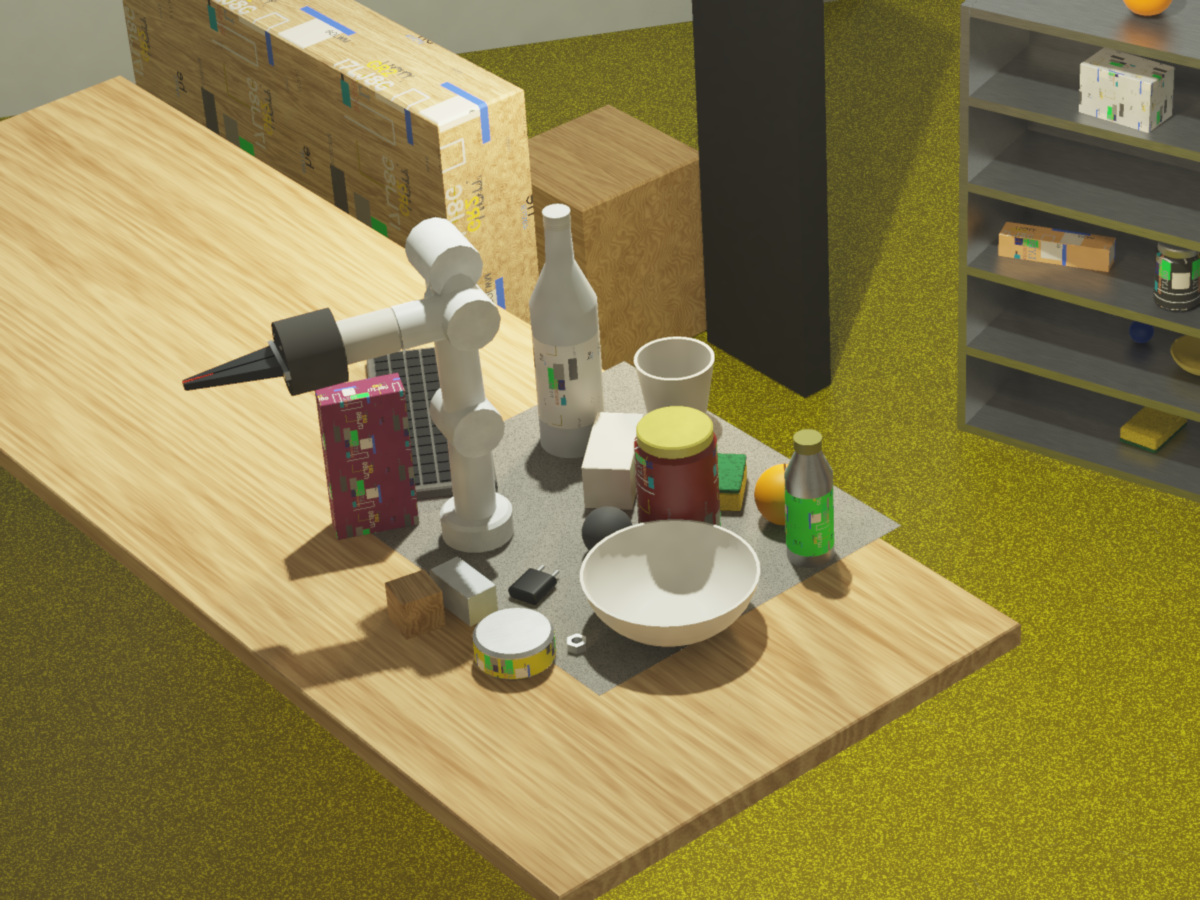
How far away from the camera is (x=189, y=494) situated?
11.343 feet

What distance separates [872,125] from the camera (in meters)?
5.915

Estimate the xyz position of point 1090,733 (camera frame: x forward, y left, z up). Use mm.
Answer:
(4362, -701, -405)

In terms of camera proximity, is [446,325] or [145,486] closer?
[446,325]

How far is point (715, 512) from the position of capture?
10.764 feet

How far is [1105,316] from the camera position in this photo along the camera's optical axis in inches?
195.90

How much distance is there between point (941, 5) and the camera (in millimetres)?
6331

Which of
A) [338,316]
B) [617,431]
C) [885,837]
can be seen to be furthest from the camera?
[885,837]

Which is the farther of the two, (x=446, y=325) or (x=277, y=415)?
(x=277, y=415)

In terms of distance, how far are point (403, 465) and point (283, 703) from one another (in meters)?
1.273

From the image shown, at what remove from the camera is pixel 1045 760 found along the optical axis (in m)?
4.319

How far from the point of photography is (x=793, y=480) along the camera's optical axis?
3.218 metres

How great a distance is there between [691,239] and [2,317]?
1673 mm

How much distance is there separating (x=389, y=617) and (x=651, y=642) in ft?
0.977

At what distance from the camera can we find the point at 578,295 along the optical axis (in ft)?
11.055

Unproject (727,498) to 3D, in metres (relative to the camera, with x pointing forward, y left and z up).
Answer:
(3.356, -0.140, -0.053)

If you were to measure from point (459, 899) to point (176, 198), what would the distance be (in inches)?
40.14

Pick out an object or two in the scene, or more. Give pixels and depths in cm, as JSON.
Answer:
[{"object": "plug", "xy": [533, 585], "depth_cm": 324.9}, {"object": "cup", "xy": [675, 373], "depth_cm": 352.6}]
